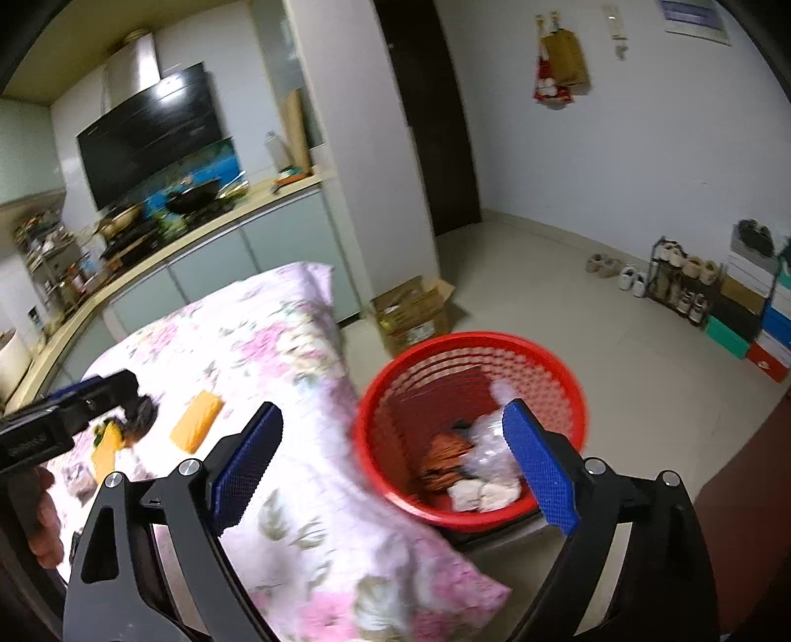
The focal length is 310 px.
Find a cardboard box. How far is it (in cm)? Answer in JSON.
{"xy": [410, 313], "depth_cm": 117.6}
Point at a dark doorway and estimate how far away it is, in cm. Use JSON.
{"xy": [443, 114], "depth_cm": 184.2}
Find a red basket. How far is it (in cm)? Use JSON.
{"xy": [432, 386], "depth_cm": 35.1}
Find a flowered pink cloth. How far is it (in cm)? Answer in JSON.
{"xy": [333, 565], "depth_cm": 15.3}
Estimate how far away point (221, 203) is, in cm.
126.0
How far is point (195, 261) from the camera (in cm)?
106.7
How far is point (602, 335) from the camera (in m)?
1.106
